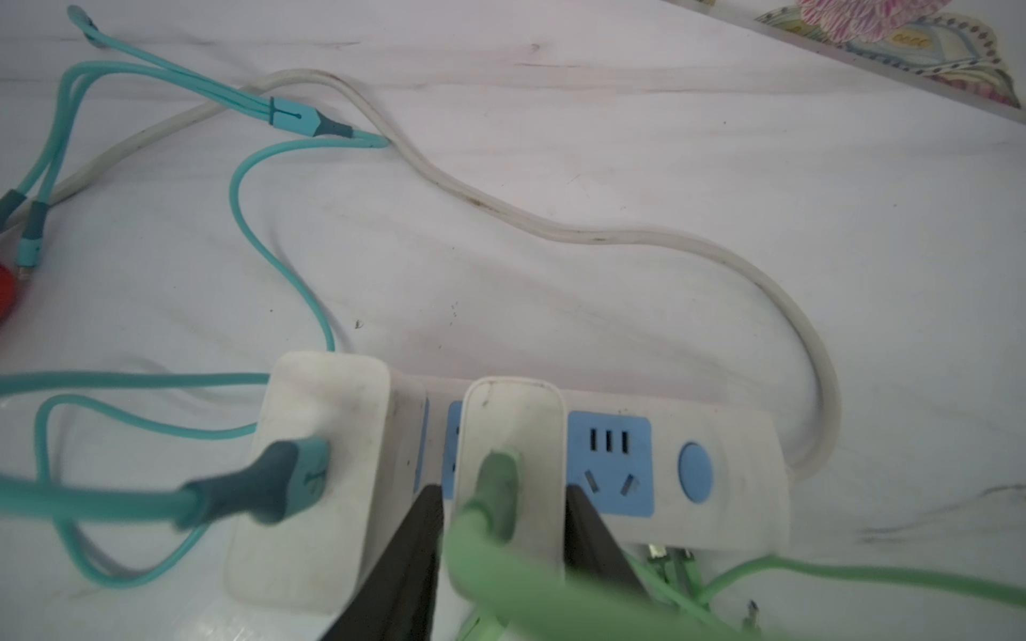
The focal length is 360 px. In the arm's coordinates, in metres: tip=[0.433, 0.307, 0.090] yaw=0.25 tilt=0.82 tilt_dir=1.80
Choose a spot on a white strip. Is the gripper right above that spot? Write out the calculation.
White strip: at (721, 432)
Going straight down, the gripper lands at: (503, 511)
Gap right in the image ≈ 0.088 m
Gap up in the image ≈ 0.021 m
Image right, in the arm's axes = (cos(yaw), sin(yaw)) = (cos(0.25), sin(0.25)) = (0.969, 0.247)
Image up, in the arm's axes = (-sin(yaw), cos(yaw)) = (-0.247, 0.969)
Move = gap right · image right + gap up · image up = 0.088 · (0.969, 0.247) + 0.021 · (-0.247, 0.969) = (0.080, 0.042) m
New position = tip + move = (0.433, 0.307) + (0.080, 0.042) = (0.513, 0.349) m
Distance to move = √(0.080² + 0.042²) = 0.090 m
Lined up (within 0.02 m)? 0.090 ≥ 0.02, so no
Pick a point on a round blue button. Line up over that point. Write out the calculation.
Round blue button: at (694, 473)
Going straight down, the gripper lands at: (503, 511)
Gap right in the image ≈ 0.075 m
Gap up in the image ≈ 0.007 m
Image right, in the arm's axes = (cos(yaw), sin(yaw)) = (cos(0.25), sin(0.25)) = (0.969, 0.247)
Image up, in the arm's axes = (-sin(yaw), cos(yaw)) = (-0.247, 0.969)
Move = gap right · image right + gap up · image up = 0.075 · (0.969, 0.247) + 0.007 · (-0.247, 0.969) = (0.071, 0.025) m
New position = tip + move = (0.433, 0.307) + (0.071, 0.025) = (0.504, 0.332) m
Distance to move = √(0.071² + 0.025²) = 0.075 m
Lined up before the move (within 0.02 m)? 0.075 ≥ 0.02, so no
